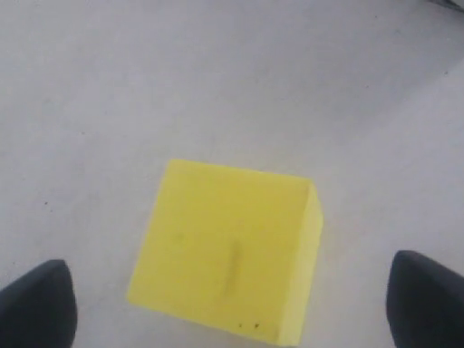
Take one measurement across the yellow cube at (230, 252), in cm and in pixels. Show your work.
Physical size ≈ 5.8 cm
Edges: (211, 325), (252, 170)
Apparent size = √((252 − 211)² + (325 − 170)²) = 160 px
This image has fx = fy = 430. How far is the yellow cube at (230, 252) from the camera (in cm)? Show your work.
Depth = focal length × physical size / apparent size = 430 × 5.8 / 160 = 15.6 cm
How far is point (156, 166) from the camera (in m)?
0.256
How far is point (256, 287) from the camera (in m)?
0.150
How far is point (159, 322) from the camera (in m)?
0.223
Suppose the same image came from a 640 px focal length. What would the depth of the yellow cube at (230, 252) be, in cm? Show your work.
Depth = focal length × physical size / apparent size = 640 × 5.8 / 160 = 23.2 cm
